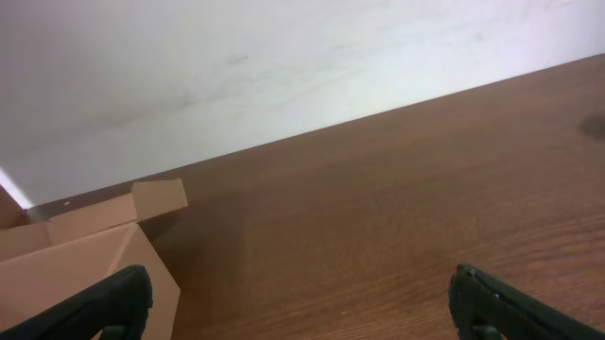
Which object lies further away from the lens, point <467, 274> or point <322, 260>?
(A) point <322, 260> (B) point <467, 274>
(A)
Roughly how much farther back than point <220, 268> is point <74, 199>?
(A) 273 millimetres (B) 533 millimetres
(A)
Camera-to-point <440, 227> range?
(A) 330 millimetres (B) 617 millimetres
(A)
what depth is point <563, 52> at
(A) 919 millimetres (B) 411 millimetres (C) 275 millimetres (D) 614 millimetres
(D)
